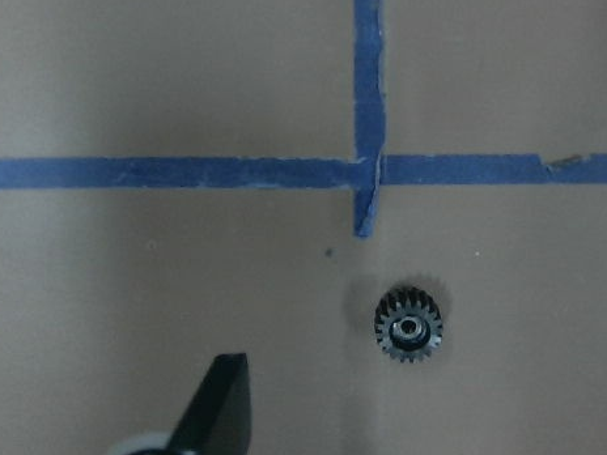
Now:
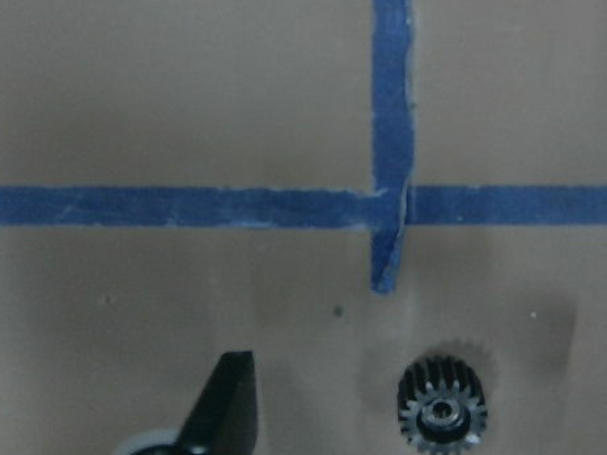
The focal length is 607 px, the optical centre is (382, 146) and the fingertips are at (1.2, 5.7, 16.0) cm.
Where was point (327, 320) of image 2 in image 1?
[321, 260]
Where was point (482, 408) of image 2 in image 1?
[438, 323]
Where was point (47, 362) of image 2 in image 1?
[104, 295]
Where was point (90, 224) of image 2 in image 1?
[139, 186]
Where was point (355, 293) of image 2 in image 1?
[341, 238]
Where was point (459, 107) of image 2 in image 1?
[418, 96]
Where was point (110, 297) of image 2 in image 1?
[154, 243]
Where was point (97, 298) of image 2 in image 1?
[144, 244]
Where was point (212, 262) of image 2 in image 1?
[232, 215]
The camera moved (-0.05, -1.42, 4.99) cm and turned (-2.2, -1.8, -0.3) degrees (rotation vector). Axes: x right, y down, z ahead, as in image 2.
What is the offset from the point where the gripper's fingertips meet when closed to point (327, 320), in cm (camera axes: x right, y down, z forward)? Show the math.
Same point in image 1: (321, 260)
Lens distortion: small
Without the rotation = (321, 260) rotated by (2.2, 1.8, 0.3) degrees = (340, 235)
Disparity in y = 235 − 320 = -85 px
Pixels from centre = 235 − 146 = 89 px
Depth = (focal length × move down − pixels from centre × move ahead) / disparity = (607 × (-1.42) − 89 × 4.99) / (-85) = (-861.94 − 444.11) / (-85) = -1306.05 / (-85) = 15.4 cm
Right of the camera = (x − centre x) × depth / focal length = (327 − 382) × 15.4 / 607 = -1.4 cm
Down from the camera = (y − centre y) × depth / focal length = (320 − 146) × 15.4 / 607 = 4.4 cm
Offset = (right, down, depth) − fingertips = (-1.4, 4.4, 15.4) − (1.2, 5.7, 16.0) = (-2.6, -1.3, -0.6) cm
Between the fingers? maybe
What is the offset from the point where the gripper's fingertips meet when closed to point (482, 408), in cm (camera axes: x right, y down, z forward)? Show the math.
Same point in image 1: (438, 323)
Lens distortion: small
Without the rotation = (438, 323) rotated by (2.2, 1.8, 0.3) degrees = (456, 299)
Disparity in y = 299 − 408 = -109 px
Pixels from centre = 299 − 146 = 153 px
Depth = (focal length × move down − pixels from centre × move ahead) / disparity = (607 × (-1.42) − 153 × 4.99) / (-109) = (-861.94 − 763.47) / (-109) = -1625.41 / (-109) = 14.9 cm
Right of the camera = (x − centre x) × depth / focal length = (482 − 382) × 14.9 / 607 = 2.5 cm
Down from the camera = (y − centre y) × depth / focal length = (408 − 146) × 14.9 / 607 = 6.4 cm
Offset = (right, down, depth) − fingertips = (2.5, 6.4, 14.9) − (1.2, 5.7, 16.0) = (1.3, 0.7, -1.1) cm
Between the fingers? yes
